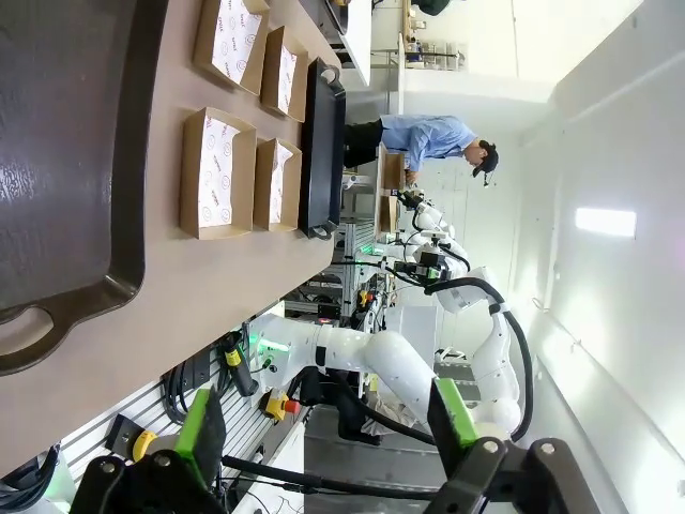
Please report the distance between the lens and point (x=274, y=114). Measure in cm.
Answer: 62.8cm
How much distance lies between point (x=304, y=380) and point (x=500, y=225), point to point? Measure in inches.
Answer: 130.7in
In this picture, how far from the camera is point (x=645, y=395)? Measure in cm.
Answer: 182.0cm
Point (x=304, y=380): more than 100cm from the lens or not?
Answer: yes
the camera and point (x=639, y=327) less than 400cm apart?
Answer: yes
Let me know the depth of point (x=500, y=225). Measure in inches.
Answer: 181.2in
